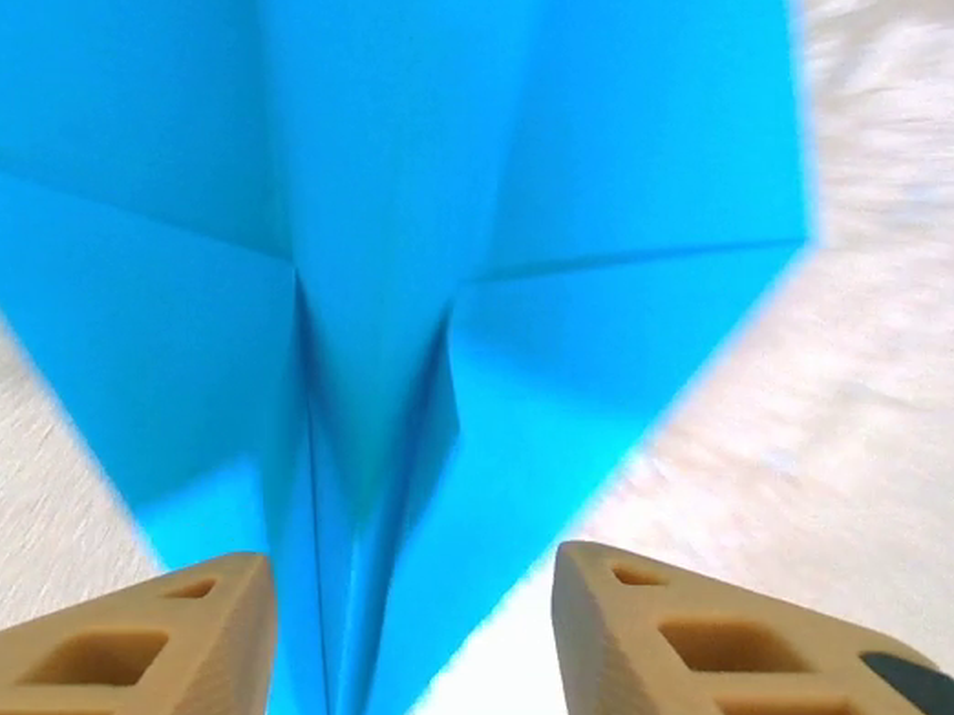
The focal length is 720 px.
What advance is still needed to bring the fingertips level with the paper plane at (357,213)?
0.037 m
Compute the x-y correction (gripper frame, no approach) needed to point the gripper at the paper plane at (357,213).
left by 0.008 m; up by 0.038 m
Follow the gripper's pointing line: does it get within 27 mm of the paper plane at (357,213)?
no
